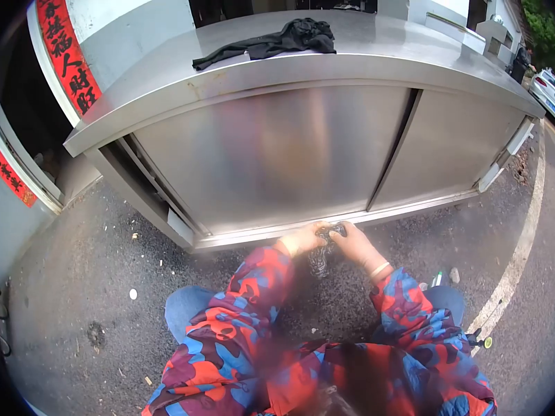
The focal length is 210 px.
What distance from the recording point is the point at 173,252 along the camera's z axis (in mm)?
1005

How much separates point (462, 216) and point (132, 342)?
6.449 ft

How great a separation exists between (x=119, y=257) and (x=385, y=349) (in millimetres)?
1417

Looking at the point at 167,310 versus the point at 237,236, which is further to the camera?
the point at 237,236

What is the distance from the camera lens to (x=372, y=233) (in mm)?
918

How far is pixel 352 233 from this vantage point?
0.466 meters

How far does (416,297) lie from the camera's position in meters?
0.310

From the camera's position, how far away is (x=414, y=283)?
1.117 ft

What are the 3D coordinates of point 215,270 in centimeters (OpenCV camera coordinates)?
(-29.2, 28.8, 92.7)

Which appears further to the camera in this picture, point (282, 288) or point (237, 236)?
point (237, 236)

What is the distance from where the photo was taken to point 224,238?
795 millimetres

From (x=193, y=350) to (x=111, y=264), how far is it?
1.253 meters

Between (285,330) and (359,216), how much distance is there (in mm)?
537

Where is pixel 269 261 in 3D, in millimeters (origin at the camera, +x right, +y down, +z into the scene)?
(-17, 112, 437)

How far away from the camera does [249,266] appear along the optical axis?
438 millimetres

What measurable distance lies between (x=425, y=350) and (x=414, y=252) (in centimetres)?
76.7

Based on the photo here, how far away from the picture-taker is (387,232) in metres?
0.910

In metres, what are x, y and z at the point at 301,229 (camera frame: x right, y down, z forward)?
(0.056, 0.051, 0.491)

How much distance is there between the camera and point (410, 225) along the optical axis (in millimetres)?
909

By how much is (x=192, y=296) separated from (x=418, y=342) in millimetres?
449
